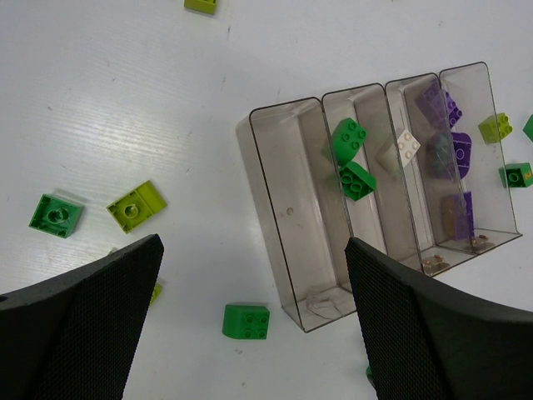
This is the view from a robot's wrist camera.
Prompt: Pushing the green brick at pixel (245,321) over toward the dark green lego at pixel (360,183): left or right, camera view?
Response: right

Prompt: Would pulling the green brick at pixel (245,321) toward the dark green lego at pixel (360,183) mean dragging it to the left in the image?
Response: no

